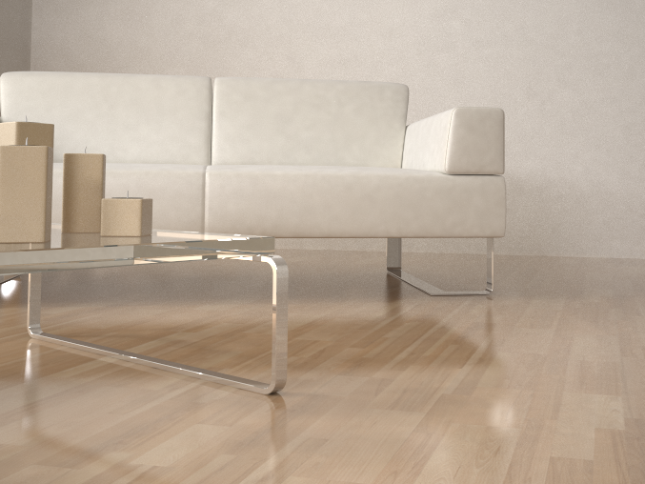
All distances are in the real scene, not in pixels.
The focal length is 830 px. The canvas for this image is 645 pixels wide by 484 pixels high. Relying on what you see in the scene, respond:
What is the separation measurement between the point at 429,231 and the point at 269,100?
902 millimetres

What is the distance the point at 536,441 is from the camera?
112 centimetres

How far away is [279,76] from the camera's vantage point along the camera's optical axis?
14.9ft

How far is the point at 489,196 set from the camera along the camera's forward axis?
2459mm

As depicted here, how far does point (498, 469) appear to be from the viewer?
1012 mm

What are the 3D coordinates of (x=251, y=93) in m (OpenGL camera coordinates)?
(-0.26, 0.54, -3.02)

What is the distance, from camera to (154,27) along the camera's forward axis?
15.7 feet

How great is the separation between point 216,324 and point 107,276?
1.21m

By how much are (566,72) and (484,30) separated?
0.47 meters

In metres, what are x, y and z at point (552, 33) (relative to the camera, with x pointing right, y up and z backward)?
(1.16, 1.05, -4.07)

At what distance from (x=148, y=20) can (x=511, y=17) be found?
6.86 ft

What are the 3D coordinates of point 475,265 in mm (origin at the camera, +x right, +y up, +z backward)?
(669, -101, -3637)

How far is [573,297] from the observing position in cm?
256

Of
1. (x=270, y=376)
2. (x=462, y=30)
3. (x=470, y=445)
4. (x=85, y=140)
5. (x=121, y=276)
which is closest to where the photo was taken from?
(x=470, y=445)

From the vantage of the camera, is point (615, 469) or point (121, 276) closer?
point (615, 469)

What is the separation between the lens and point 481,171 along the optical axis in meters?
2.45

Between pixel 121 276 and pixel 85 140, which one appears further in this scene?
pixel 121 276

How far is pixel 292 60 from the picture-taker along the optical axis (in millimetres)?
4526

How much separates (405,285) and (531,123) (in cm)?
164

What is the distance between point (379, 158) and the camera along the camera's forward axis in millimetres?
3025

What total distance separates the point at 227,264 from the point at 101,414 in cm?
240

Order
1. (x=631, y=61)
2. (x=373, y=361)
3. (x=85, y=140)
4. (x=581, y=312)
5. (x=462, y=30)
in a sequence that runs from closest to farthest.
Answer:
(x=373, y=361) < (x=581, y=312) < (x=85, y=140) < (x=631, y=61) < (x=462, y=30)
